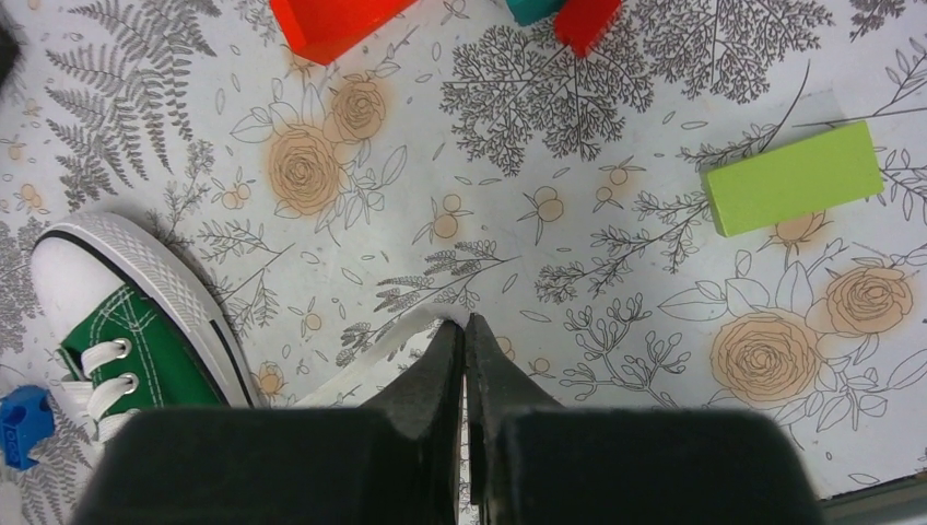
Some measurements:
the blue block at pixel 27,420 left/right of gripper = left
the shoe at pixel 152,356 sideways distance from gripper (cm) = 15.2 left
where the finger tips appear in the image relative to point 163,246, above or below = below
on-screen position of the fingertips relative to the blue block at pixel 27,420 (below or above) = above
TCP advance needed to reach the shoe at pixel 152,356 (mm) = 31
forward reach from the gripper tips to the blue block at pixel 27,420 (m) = 0.036
